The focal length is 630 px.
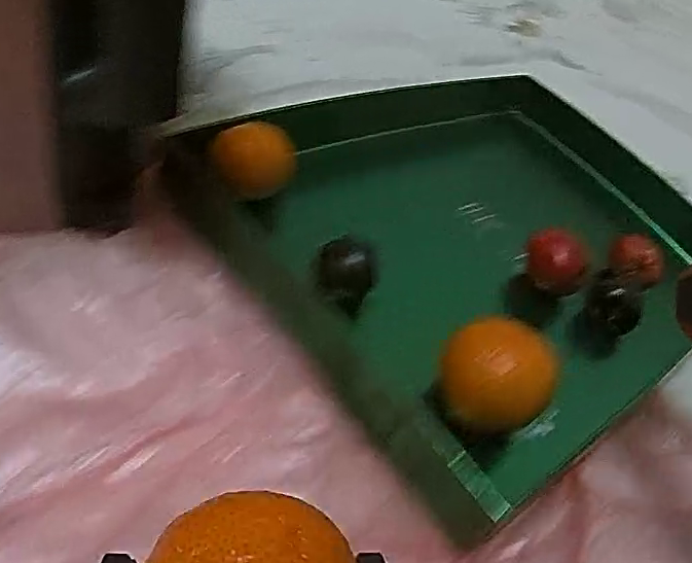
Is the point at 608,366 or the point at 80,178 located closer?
the point at 80,178

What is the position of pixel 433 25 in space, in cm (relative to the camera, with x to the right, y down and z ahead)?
(8.2, -22.7, 52.3)

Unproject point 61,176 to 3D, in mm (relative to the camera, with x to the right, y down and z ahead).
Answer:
(-123, -51, 259)

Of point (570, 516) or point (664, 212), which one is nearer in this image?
point (570, 516)

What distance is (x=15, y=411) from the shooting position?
0.19 m

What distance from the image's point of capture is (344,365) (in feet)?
0.72

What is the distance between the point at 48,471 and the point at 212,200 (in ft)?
0.42

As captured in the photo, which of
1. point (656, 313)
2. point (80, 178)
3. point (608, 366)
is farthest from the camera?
point (656, 313)

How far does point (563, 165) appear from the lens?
0.43 m

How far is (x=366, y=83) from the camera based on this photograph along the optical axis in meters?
0.41

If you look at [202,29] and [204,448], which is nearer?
[204,448]

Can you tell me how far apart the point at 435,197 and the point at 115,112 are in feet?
0.64

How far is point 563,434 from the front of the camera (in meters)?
0.25

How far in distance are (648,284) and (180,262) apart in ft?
0.80

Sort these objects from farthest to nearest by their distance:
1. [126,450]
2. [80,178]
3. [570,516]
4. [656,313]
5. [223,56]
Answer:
[223,56] → [656,313] → [80,178] → [570,516] → [126,450]

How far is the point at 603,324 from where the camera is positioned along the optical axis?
30.3 centimetres

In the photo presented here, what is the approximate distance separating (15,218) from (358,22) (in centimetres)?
32.6

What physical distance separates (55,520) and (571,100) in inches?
19.13

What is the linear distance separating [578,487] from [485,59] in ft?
1.24

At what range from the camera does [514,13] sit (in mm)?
592

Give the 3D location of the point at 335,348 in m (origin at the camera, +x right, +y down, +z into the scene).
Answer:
(-0.004, 0.023, 0.221)

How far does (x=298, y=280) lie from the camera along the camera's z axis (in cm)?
22.8

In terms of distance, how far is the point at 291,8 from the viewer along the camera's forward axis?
0.47 metres
